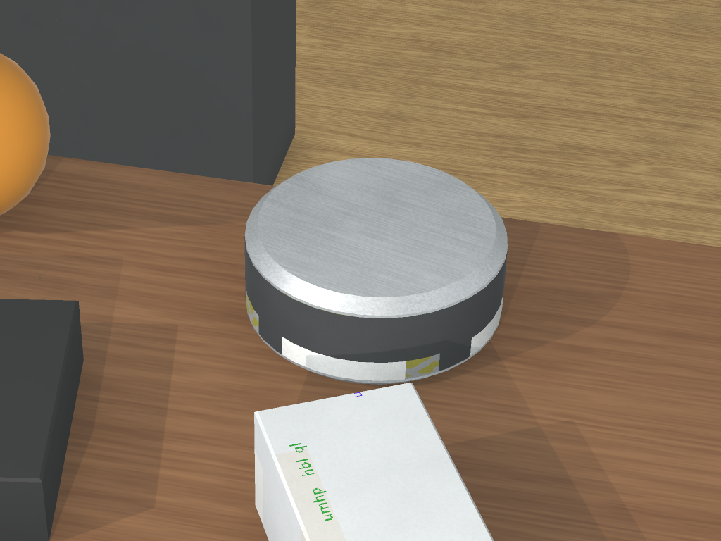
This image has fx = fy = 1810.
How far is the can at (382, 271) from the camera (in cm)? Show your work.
True span ≈ 8.3 cm
Opposite edges: (245, 271), (505, 271)
Apparent span = 505 - 245 = 260 px
Distance = focal length × true span / apparent span = 1810 × 8.3 / 260 = 57.8 cm
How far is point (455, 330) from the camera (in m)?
0.565
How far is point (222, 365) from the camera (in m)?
0.579
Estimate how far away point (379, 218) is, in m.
0.586
